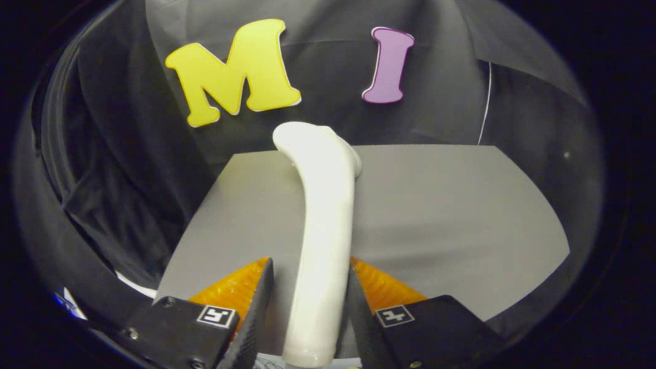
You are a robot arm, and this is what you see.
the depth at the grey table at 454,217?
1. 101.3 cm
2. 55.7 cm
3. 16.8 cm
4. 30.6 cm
3
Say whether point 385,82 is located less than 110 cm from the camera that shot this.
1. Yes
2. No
1
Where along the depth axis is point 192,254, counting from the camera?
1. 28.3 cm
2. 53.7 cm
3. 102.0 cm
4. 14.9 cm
4
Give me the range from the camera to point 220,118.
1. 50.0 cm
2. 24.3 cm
1
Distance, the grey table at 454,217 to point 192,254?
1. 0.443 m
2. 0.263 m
2
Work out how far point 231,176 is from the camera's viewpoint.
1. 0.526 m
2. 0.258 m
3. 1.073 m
2
